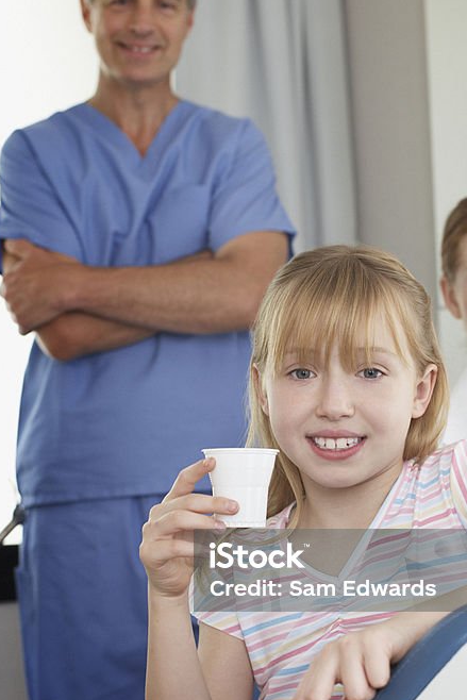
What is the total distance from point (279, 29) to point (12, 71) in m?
0.71

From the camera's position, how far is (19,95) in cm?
289

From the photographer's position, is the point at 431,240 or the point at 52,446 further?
the point at 431,240

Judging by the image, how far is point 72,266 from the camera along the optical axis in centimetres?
216

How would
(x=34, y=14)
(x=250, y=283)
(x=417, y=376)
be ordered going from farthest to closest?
(x=34, y=14) → (x=250, y=283) → (x=417, y=376)

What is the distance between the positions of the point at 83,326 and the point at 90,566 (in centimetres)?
46

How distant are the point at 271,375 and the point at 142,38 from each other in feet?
4.56

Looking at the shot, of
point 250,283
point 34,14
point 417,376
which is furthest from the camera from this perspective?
point 34,14

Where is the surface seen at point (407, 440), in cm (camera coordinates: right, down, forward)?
(19, 10, 126)

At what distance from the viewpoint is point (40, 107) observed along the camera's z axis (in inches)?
115

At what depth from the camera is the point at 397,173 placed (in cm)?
313

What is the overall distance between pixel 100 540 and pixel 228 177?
0.75 m

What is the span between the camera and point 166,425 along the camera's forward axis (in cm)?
221

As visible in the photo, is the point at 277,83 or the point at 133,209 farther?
the point at 277,83

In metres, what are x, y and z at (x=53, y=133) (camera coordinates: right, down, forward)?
(-0.35, -0.43, 2.34)

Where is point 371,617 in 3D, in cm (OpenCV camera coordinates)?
(13, 26, 113)

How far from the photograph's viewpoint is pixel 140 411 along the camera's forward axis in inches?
87.0

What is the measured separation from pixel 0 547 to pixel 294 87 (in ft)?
4.64

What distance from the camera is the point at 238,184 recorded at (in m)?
2.32

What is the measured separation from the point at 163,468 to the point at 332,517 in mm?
994

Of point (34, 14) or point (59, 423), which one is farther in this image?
point (34, 14)

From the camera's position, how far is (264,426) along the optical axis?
4.17ft

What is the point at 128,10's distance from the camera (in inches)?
94.6
